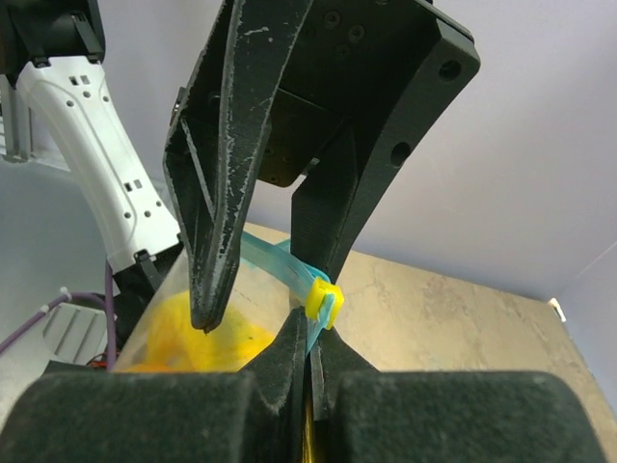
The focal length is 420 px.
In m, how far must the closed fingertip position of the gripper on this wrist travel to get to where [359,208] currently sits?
0.042

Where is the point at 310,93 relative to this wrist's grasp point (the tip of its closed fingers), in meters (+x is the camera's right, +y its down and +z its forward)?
(0.001, -0.082, 0.015)

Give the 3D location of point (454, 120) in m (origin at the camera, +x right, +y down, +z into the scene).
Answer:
(0.223, -0.170, 0.636)

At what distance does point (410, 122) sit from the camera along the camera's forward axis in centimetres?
15.1

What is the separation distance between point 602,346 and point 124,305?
82.6cm

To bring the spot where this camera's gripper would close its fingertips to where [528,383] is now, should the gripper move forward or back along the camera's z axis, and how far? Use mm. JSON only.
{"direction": "back", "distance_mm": 115}

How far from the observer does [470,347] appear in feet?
2.236

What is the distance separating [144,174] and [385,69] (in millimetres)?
316

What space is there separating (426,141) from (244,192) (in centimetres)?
57.4

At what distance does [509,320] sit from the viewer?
0.773 meters

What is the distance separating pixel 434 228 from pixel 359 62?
0.654 metres

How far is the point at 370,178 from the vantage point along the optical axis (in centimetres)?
15.4

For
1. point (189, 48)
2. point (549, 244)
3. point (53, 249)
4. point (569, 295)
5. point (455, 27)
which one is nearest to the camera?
point (455, 27)

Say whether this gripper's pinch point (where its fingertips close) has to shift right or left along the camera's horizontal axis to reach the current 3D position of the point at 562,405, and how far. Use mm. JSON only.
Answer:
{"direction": "right", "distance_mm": 20}

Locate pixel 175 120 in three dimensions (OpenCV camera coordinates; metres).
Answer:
(-0.054, -0.046, 0.172)

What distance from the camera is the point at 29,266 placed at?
19.67 inches

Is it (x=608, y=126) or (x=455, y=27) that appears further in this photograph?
(x=608, y=126)

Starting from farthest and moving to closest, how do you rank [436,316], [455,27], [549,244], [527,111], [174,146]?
1. [549,244]
2. [436,316]
3. [527,111]
4. [174,146]
5. [455,27]

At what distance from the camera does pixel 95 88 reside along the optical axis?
391 millimetres

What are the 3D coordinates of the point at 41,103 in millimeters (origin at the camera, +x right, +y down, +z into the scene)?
(-238, -114, 375)

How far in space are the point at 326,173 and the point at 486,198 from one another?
24.93 inches

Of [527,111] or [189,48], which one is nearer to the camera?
[189,48]

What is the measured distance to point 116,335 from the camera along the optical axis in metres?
0.427

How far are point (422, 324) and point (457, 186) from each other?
24.0 cm

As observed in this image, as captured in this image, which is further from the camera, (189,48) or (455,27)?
(189,48)

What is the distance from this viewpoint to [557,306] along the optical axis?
87.8cm

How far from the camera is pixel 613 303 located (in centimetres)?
77.0
